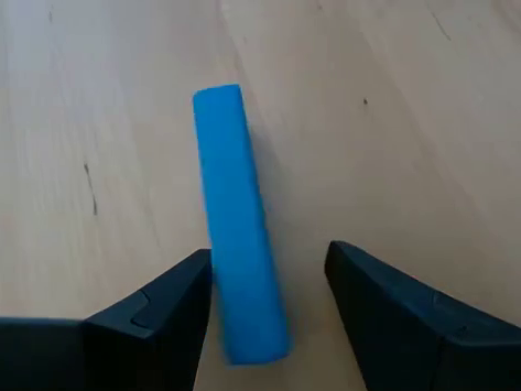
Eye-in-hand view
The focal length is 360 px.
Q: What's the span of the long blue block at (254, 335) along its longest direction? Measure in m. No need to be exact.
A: 0.07
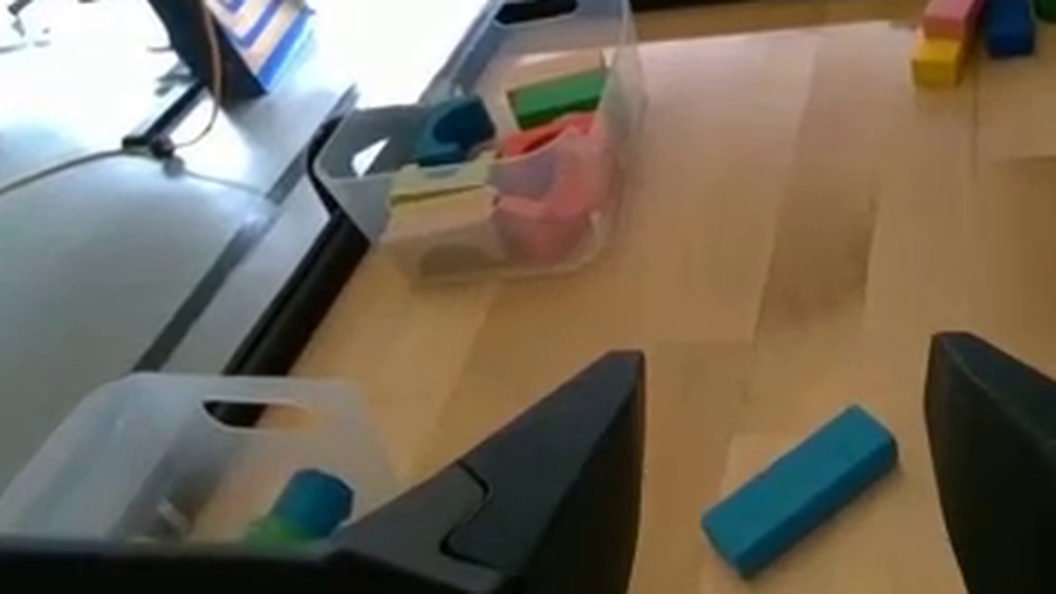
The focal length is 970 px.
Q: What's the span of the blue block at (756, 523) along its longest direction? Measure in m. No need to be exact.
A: 0.08
